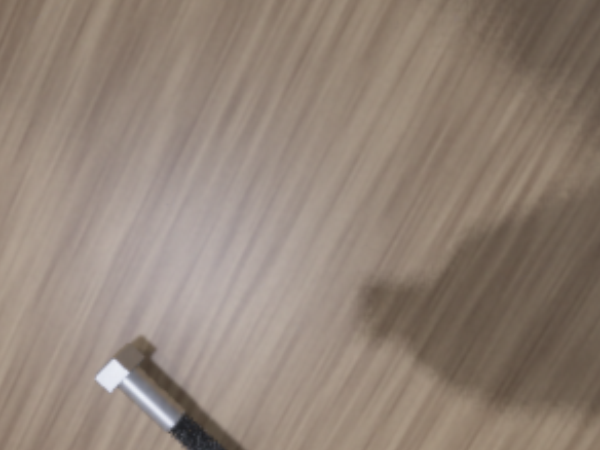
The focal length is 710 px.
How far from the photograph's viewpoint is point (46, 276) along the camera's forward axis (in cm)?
23.7

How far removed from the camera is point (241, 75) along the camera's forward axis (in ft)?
0.75

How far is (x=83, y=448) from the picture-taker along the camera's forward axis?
24.0cm

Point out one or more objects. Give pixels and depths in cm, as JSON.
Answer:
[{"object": "bolt", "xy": [171, 418], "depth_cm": 22.4}]

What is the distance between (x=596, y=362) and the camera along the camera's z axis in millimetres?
225

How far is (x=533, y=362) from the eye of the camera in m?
0.23

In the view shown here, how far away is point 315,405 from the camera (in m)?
0.23
